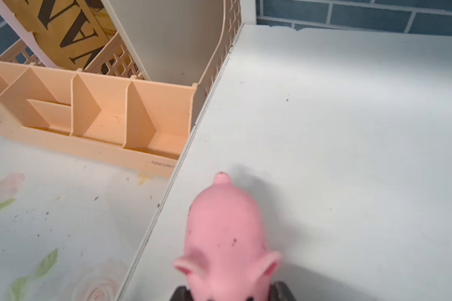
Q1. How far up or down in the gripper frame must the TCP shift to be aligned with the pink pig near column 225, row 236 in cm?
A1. up by 2.7 centimetres

